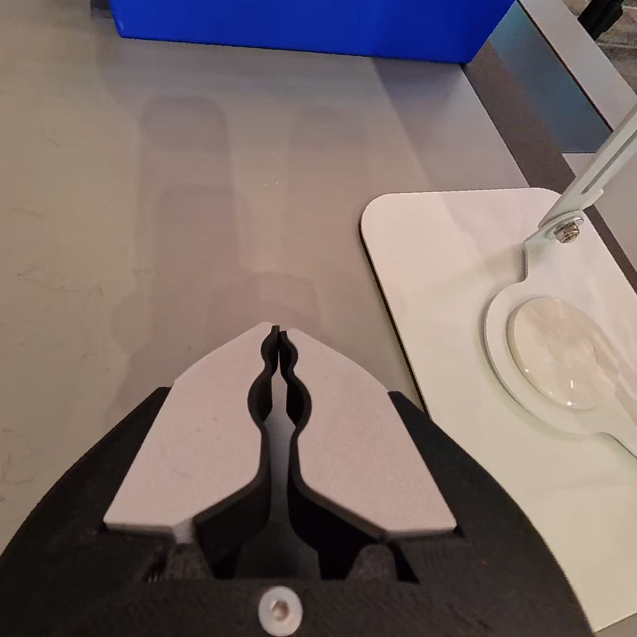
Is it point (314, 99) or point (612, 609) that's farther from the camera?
The farther one is point (314, 99).
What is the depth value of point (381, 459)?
I'd estimate 0.077 m.
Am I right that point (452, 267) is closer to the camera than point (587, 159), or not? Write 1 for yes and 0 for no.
1
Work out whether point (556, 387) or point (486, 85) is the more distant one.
Point (486, 85) is further away.
